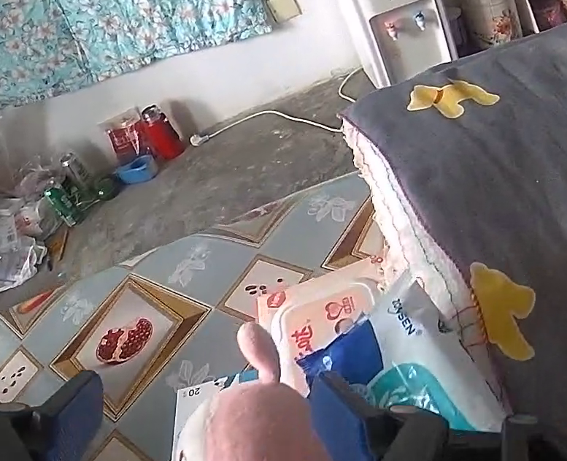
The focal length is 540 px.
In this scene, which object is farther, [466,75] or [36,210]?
[36,210]

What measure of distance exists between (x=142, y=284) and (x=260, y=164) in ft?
3.52

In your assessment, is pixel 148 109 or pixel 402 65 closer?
pixel 402 65

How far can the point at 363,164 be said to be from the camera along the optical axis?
1.489 ft

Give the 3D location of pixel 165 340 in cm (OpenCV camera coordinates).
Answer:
(-10.3, 9.7, 47.1)

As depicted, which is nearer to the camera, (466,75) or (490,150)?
(490,150)

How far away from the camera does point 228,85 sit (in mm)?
1787

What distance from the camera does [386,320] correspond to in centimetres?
26.0

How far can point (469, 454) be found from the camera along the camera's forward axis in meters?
0.08

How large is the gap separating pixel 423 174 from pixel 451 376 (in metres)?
0.18

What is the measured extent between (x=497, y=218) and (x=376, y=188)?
0.366 feet

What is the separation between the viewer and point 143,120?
1.78 metres

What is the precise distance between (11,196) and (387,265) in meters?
1.80

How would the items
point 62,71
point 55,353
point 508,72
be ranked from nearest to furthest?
point 508,72 < point 55,353 < point 62,71

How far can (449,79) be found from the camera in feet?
1.53

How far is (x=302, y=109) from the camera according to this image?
172.3 cm

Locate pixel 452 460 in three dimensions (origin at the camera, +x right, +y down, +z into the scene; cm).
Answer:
(3.0, 3.9, 8.5)

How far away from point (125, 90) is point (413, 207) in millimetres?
1603

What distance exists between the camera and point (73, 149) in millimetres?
1883

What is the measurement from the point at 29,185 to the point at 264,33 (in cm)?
95.8

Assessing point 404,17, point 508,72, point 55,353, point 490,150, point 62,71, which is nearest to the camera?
point 490,150

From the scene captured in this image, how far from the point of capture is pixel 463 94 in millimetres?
443

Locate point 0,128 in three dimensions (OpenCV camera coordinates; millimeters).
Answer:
(-973, -368, 1709)
